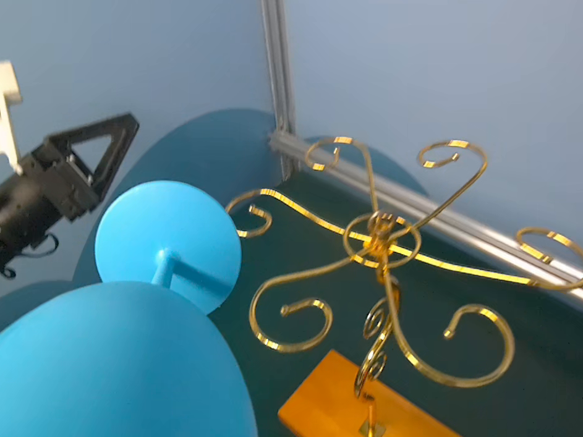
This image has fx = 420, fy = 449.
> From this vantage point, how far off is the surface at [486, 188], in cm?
around 69.2 centimetres
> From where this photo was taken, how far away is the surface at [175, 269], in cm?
around 20.7 centimetres
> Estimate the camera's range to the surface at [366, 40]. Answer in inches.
around 29.4 inches
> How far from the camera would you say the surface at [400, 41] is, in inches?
around 27.5 inches
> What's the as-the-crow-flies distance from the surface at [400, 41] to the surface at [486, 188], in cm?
around 25.7 centimetres
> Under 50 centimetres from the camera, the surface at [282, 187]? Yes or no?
no
